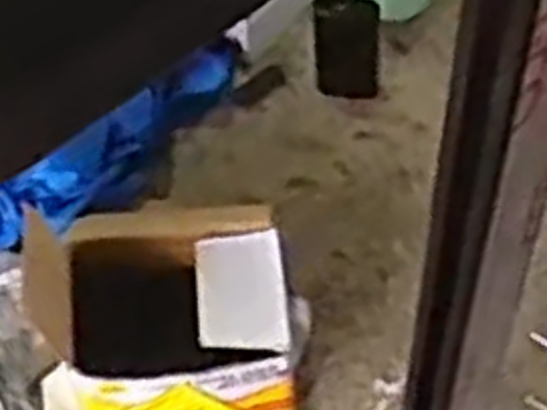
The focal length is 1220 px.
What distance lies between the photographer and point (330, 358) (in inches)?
29.83

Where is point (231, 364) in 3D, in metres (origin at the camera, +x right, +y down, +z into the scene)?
(-0.024, 0.091, 0.700)

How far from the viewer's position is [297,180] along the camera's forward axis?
0.857m

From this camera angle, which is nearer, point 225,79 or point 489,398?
point 489,398

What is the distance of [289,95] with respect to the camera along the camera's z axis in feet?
2.902

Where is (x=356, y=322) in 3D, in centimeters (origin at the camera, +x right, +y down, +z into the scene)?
(5.3, 7.5, 77.4)

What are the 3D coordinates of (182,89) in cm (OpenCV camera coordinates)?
(-6.4, -8.1, 86.5)

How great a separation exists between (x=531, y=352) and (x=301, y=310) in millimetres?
148

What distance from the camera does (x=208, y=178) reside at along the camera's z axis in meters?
0.856

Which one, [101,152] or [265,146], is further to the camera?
[265,146]

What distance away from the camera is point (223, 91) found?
0.884 metres

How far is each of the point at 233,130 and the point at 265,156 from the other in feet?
0.105

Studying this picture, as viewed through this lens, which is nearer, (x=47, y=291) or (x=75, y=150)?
(x=47, y=291)

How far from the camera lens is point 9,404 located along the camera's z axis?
0.728 m

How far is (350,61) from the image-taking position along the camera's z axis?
855 mm

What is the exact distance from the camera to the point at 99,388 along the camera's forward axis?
0.685 m

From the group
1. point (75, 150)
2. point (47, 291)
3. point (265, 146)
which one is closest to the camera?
point (47, 291)

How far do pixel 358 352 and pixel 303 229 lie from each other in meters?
0.115

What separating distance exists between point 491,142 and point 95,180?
0.456m

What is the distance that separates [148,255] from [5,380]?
0.368 ft

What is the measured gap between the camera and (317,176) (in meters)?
0.854

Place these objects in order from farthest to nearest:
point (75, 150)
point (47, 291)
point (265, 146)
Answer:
point (265, 146), point (75, 150), point (47, 291)

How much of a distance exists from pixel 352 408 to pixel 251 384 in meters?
0.081
